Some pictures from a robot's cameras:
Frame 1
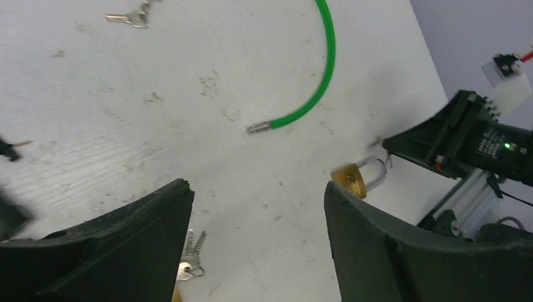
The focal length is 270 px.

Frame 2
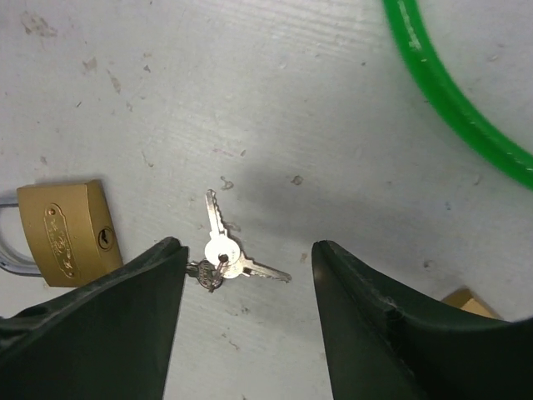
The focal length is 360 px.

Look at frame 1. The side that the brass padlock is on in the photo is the right.
